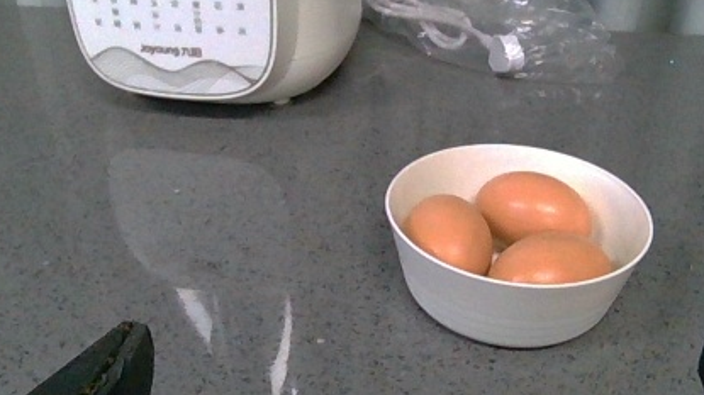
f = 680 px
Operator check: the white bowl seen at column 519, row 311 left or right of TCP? Right
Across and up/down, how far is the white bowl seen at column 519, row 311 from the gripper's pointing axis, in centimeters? Right by 5.5 centimeters, down by 10.5 centimeters
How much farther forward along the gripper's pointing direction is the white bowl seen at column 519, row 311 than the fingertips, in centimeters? 13.2 centimeters
